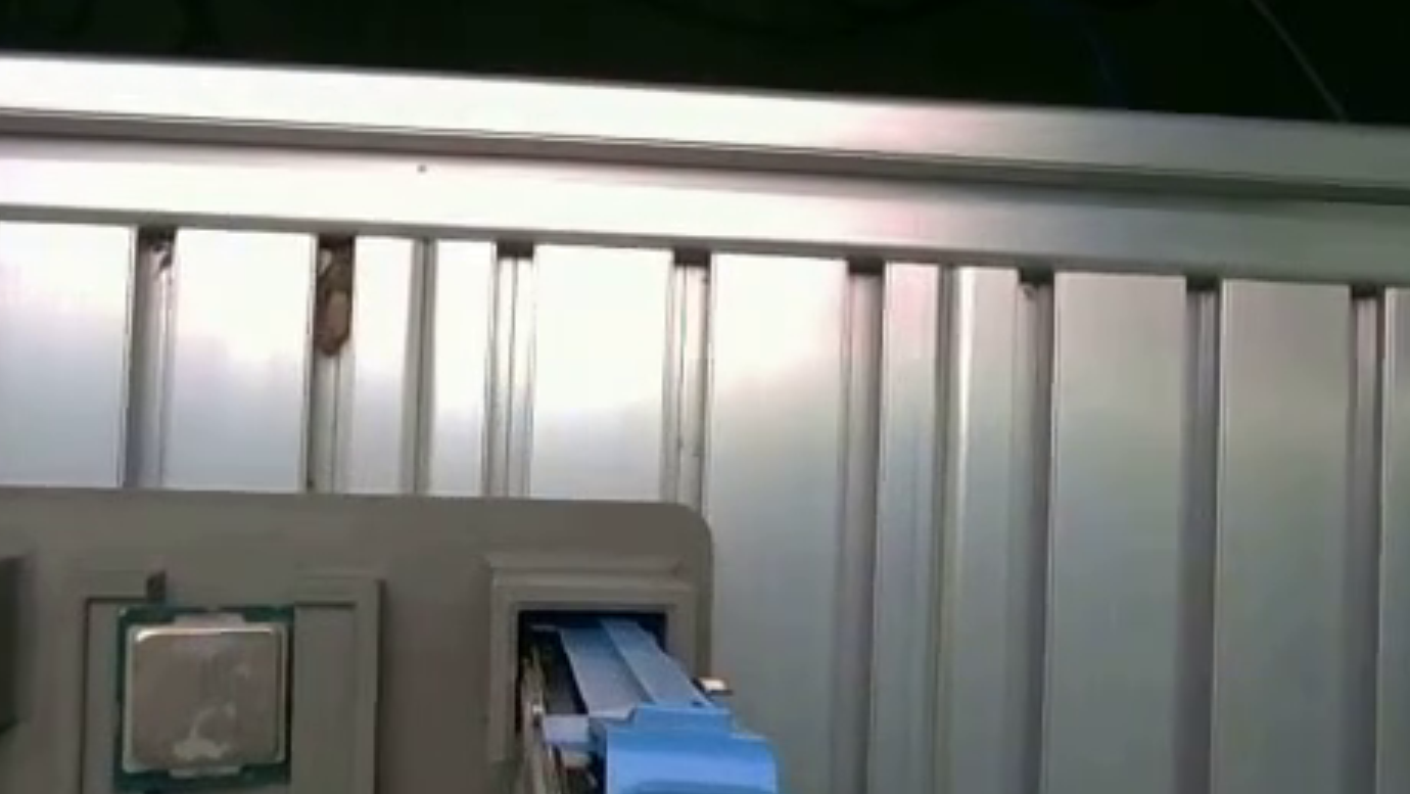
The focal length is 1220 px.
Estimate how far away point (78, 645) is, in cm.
24.9
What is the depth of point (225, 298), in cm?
27.0
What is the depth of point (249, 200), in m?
0.271
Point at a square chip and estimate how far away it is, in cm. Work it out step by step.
Position in the image: (203, 669)
Edge pixels: (200, 785), (205, 610)
Size in the image = √((205 − 200)² + (785 − 610)²) = 175 px
Real size ≈ 3.6 cm
Depth = focal length × real size ÷ size in the image = 1220 × 3.6 ÷ 175 = 25.1 cm
